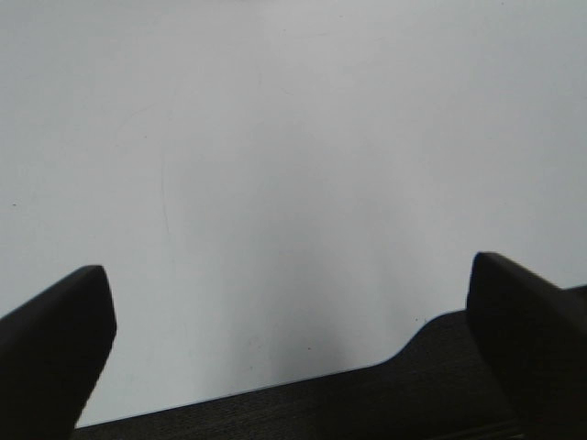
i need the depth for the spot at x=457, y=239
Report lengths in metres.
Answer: 0.35 metres.
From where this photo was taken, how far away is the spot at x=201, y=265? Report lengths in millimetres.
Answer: 345 millimetres.
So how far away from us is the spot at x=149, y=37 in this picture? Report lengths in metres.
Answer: 0.43 metres.
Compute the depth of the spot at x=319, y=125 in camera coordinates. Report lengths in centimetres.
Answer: 39 centimetres.
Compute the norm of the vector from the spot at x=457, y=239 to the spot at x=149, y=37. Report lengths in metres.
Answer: 0.33 metres.
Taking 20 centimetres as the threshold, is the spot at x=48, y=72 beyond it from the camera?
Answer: Yes.
